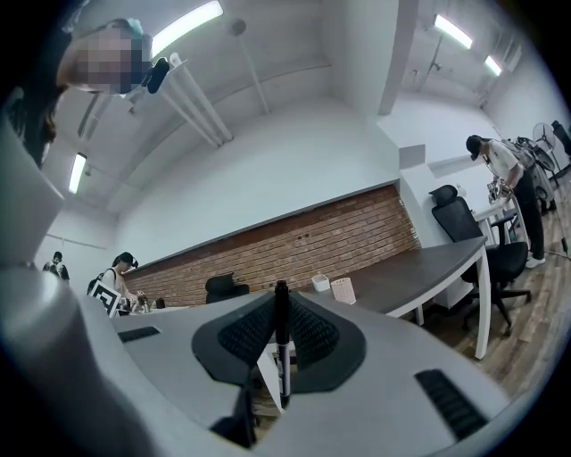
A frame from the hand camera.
1. Can you tell how far the pen holder at (343, 290) is from the camera? (Unit: centimetres) No need to be exact. Use a full sentence.
The camera is separated from the pen holder at (343, 290) by 50cm.
2. Distance of the spot at pixel (328, 118) from the lens? (Unit: centimetres) No need to be exact. Use a full sentence.
The image puts the spot at pixel (328, 118) at a depth of 145cm.
3. Which one's further back, the spot at pixel (332, 292) or the spot at pixel (188, 192)? Use a full sentence.
Out of the spot at pixel (332, 292) and the spot at pixel (188, 192), the one further from the camera is the spot at pixel (188, 192).
4. Estimate the camera's range to the spot at pixel (275, 151). (Unit: centimetres) No need to be exact. Use a full sentence.
The range from the camera to the spot at pixel (275, 151) is 147cm.
5. Is the spot at pixel (310, 227) nearer to the camera than the spot at pixel (270, 132), or the other way round? Use a full sentence.
Out of the spot at pixel (270, 132) and the spot at pixel (310, 227), closest to the camera is the spot at pixel (310, 227).
